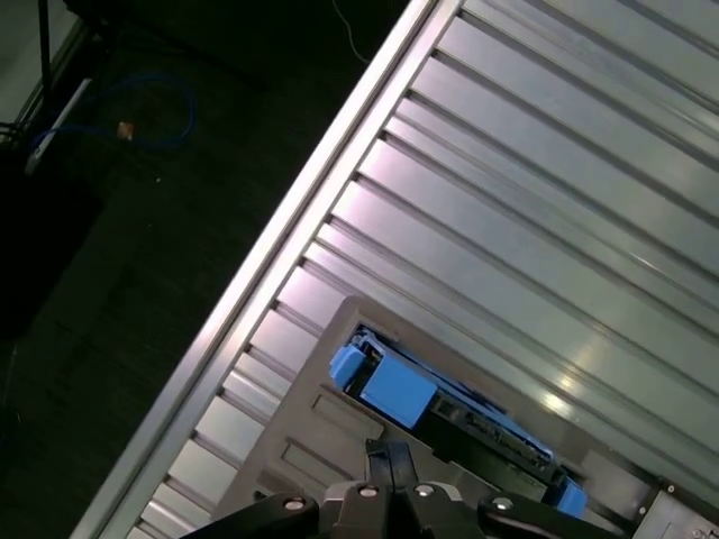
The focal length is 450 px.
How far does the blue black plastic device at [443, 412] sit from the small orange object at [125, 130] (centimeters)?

124.2 centimeters.

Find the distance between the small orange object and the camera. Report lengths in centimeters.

115.4 centimeters.

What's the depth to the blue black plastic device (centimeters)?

19.0 centimeters.

